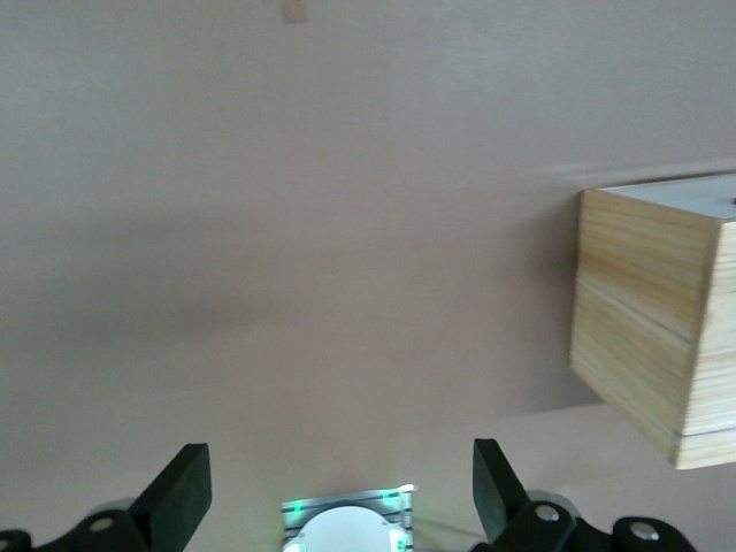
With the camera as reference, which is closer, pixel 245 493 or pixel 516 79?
pixel 516 79

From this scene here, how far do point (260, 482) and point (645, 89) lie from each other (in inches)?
28.17

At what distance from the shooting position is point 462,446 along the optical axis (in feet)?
2.171

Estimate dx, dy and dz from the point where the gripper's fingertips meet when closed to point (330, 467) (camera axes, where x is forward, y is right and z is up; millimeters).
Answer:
(481, -49, -209)

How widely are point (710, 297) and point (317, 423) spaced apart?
0.473 metres

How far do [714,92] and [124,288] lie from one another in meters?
0.737

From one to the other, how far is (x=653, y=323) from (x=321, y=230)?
0.368 m

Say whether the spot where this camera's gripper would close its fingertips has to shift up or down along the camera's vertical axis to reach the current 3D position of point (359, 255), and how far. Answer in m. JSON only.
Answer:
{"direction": "up", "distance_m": 0.093}

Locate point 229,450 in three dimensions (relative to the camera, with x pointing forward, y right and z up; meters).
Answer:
(0.614, -0.197, -0.235)

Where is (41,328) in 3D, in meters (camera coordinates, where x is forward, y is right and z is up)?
(0.525, -0.392, -0.056)

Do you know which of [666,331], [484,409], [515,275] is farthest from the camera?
[484,409]

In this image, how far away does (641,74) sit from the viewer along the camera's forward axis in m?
0.510

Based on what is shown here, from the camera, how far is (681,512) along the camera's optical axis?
77.1 centimetres

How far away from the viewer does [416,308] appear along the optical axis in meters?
0.576

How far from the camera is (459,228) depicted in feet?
1.794

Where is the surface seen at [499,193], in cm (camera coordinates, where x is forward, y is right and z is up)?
(53.8, 15.5, 10.5)

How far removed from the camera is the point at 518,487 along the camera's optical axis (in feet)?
0.383

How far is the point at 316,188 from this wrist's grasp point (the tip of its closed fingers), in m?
0.388

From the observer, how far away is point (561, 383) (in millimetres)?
644

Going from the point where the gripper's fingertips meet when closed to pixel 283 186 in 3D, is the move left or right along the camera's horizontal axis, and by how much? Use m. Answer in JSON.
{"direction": "left", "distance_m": 0.090}

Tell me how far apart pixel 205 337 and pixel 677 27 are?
0.659m

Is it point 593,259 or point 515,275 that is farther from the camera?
point 515,275

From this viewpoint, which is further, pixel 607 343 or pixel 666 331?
pixel 607 343

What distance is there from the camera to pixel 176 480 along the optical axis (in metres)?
0.125

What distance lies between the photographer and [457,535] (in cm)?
72.4

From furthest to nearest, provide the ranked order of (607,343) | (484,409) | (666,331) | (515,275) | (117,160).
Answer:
1. (484,409)
2. (515,275)
3. (607,343)
4. (117,160)
5. (666,331)

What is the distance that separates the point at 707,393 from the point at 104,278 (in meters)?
0.640
